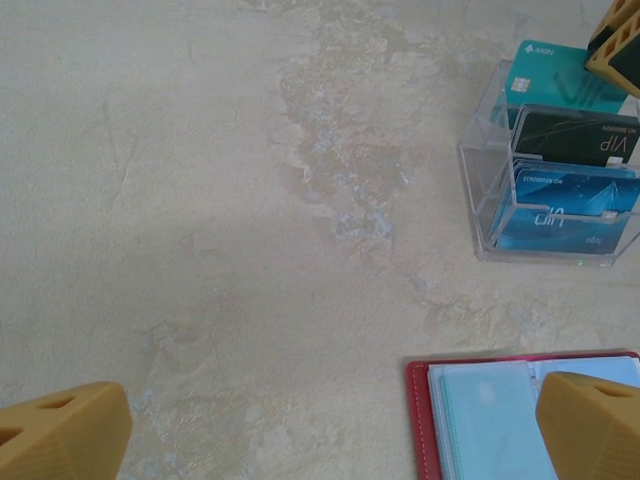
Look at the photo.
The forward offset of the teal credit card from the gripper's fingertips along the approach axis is 22 cm.
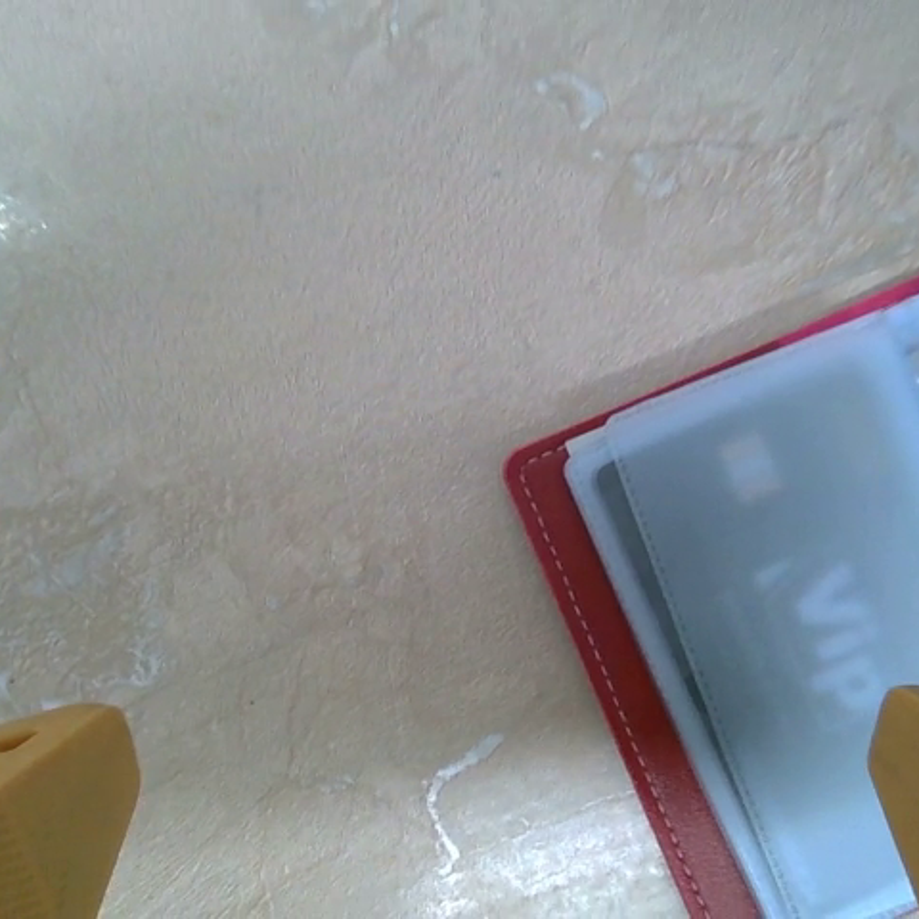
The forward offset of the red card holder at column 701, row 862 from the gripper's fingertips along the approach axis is 2 cm.
